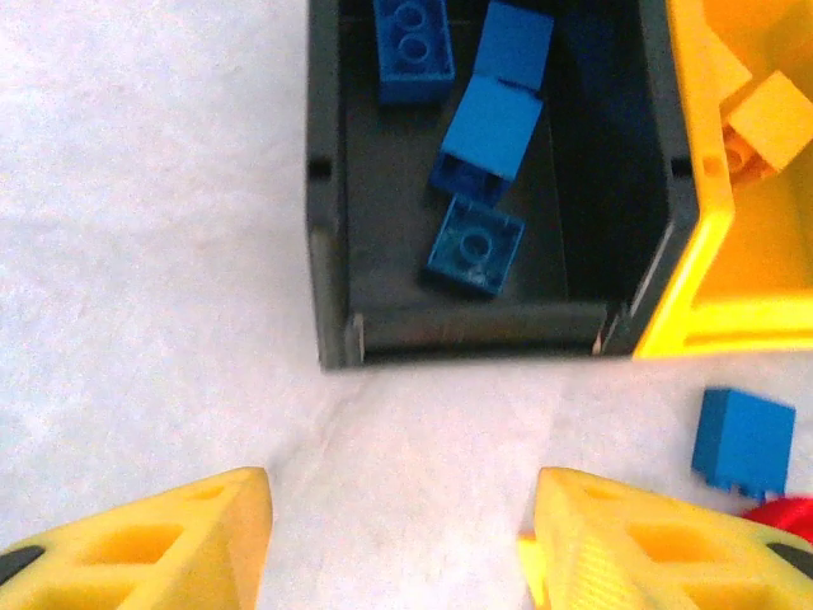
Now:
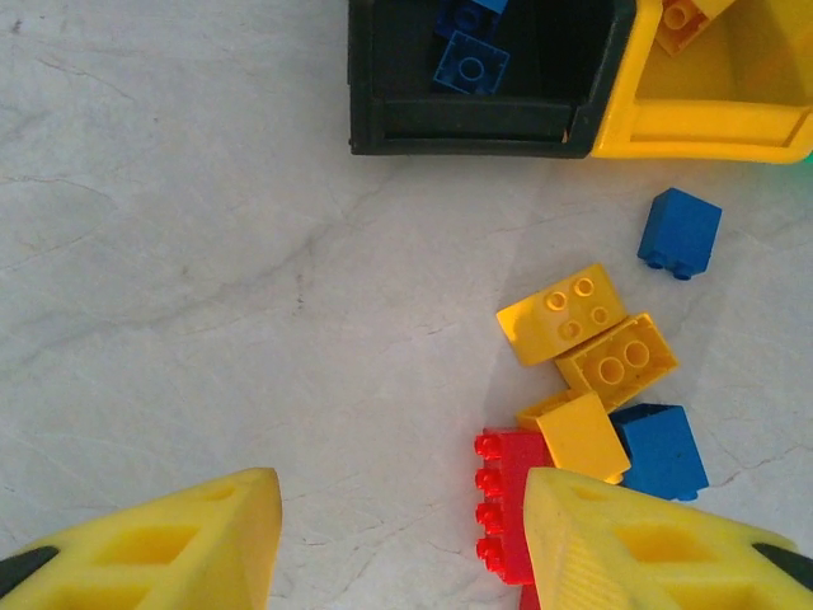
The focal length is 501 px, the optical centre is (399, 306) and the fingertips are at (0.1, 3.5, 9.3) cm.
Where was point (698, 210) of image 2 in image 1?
[766, 410]
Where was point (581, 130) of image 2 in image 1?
[619, 338]
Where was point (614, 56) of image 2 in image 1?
[667, 264]
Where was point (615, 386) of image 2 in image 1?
out of view
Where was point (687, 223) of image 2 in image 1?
[754, 429]
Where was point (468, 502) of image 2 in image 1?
out of view
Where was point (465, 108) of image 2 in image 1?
[468, 318]
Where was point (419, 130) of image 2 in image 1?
[409, 343]
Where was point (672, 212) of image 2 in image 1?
[734, 416]
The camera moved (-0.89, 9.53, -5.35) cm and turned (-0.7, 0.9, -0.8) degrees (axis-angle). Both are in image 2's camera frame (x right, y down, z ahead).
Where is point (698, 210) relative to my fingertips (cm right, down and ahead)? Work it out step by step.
Match in image 1: (766, 410)
Lens distortion: small
Without the rotation = (766, 410) rotated by (0.7, -0.9, 0.8) degrees = (752, 407)
Shift in y = 407 - 210 = 197 px
Pixels from centre = 407 - 306 = 101 px
Depth = (focal length * move down - pixels from centre * move ahead) / shift = (501 * 9.53 - 101 * (-5.35)) / 197 = (4774.53 - (-540.35)) / 197 = 5314.88 / 197 = 27.0 cm
Right of the camera: about 16.3 cm
Down from the camera: about -5.3 cm
From the fingertips = (right, down, depth) - fingertips = (16.3, -5.3, 27.0) - (0.1, 3.5, 9.3) = (16.2, -8.8, 17.7) cm
Between the fingers? no
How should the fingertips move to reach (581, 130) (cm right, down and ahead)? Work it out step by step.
Match in image 1: (619, 338)
Lens distortion: small
Without the rotation = (619, 338) rotated by (0.7, -0.9, 0.8) degrees = (609, 335)
Shift in y = 335 - 130 = 205 px
Pixels from centre = 335 - 306 = 29 px
Depth = (focal length * move down - pixels from centre * move ahead) / shift = (501 * 9.53 - 29 * (-5.35)) / 205 = (4774.53 - (-155.15)) / 205 = 4929.68 / 205 = 24.0 cm
Right of the camera = (x - centre x) * depth / focal length = (581 - 399) * 24.0 / 501 = 8.7 cm
Down from the camera = (y - centre y) * depth / focal length = (130 - 306) * 24.0 / 501 = -8.4 cm
From the fingertips = (right, down, depth) - fingertips = (8.7, -8.4, 24.0) - (0.1, 3.5, 9.3) = (8.6, -11.9, 14.7) cm
Between the fingers? no
